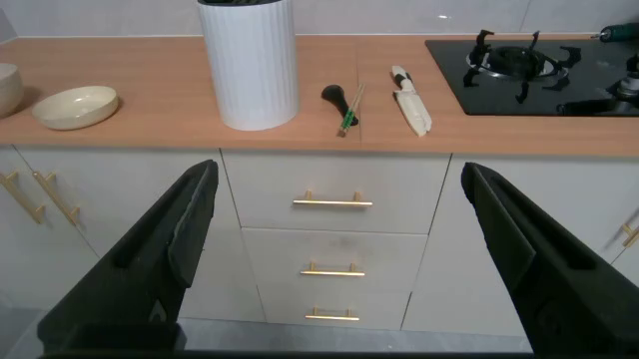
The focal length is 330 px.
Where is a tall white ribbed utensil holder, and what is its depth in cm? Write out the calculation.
Location: (250, 61)
Edge pixels: (210, 66), (295, 60)
Span in pixels = √((295 − 210)² + (66 − 60)²) = 85 px
Physical span ≈ 12.8 cm
Depth = focal length × physical span / span in pixels = 330 × 12.8 / 85 = 49.7 cm
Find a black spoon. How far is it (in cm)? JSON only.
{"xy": [340, 98], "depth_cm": 58.1}
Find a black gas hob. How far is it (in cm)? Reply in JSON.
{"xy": [540, 69], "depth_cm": 68.2}
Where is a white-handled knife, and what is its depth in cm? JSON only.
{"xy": [409, 100], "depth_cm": 58.0}
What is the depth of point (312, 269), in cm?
73.9
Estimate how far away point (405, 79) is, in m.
0.643
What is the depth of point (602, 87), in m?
0.643
